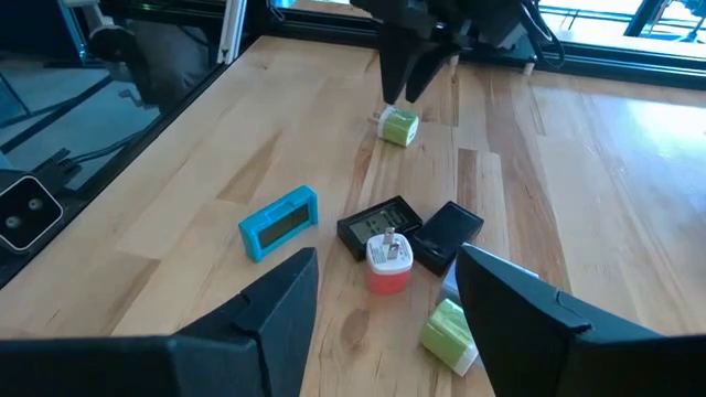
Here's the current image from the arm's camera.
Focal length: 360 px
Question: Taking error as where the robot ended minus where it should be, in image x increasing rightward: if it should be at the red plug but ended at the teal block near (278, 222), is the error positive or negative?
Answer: negative

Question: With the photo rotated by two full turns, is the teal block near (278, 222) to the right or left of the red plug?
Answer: left

